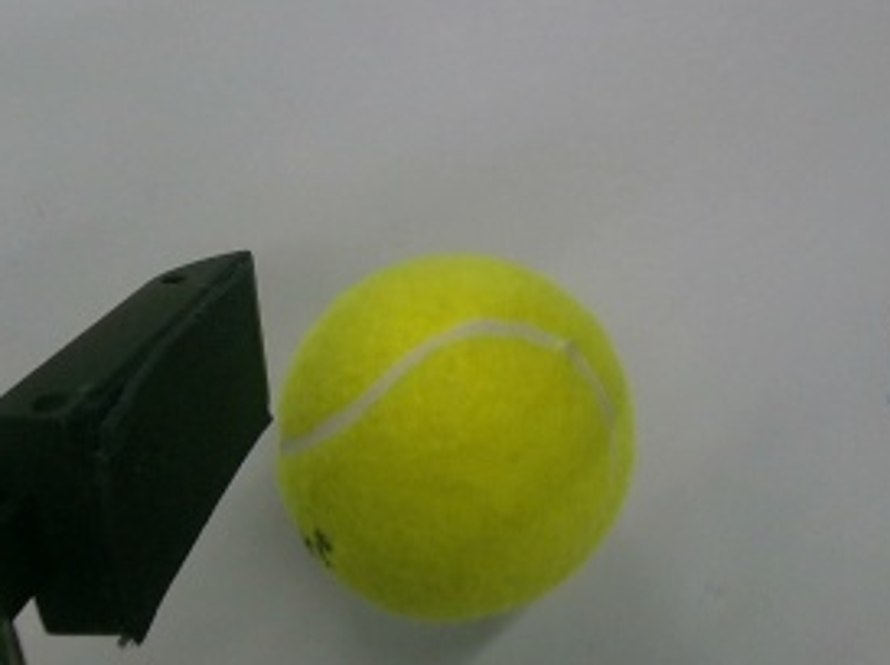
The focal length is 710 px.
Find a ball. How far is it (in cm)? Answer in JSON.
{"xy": [458, 438], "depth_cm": 10.6}
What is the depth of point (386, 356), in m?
0.110
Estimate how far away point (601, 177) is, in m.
0.205
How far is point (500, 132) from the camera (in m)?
0.203
